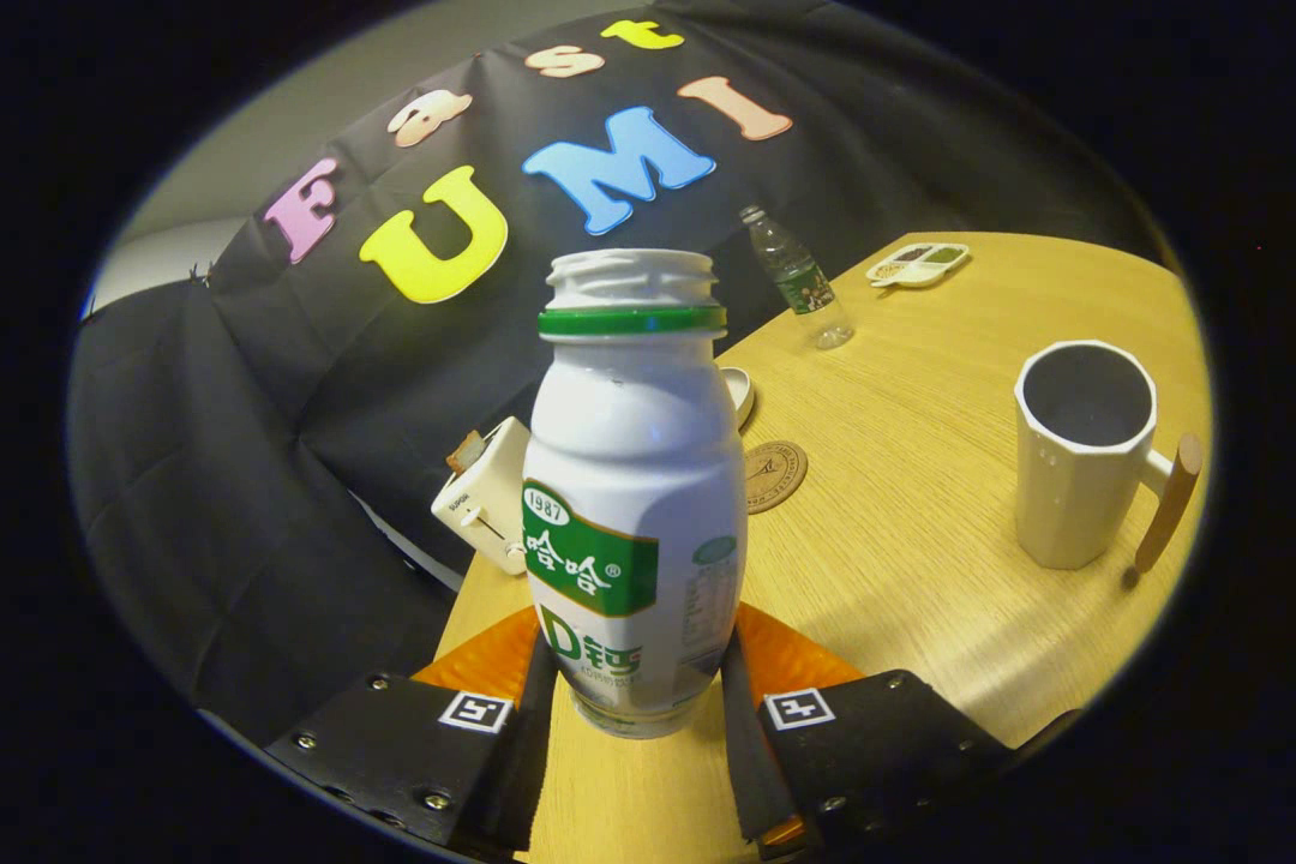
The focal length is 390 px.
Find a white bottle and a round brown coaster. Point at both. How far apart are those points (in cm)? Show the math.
White bottle: at (630, 469), depth ≈ 7.2 cm
Round brown coaster: at (774, 460), depth ≈ 35.0 cm
Difference across the image ≈ 12.2 cm
Depth difference = 35.0 − 7.2 = 27.8 cm
Distance = √(difference across the image² + depth difference²) = √(12.2² + 27.8²) = 30.4 cm
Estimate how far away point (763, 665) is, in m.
0.090
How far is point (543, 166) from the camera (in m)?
0.564
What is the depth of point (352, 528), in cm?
66.8
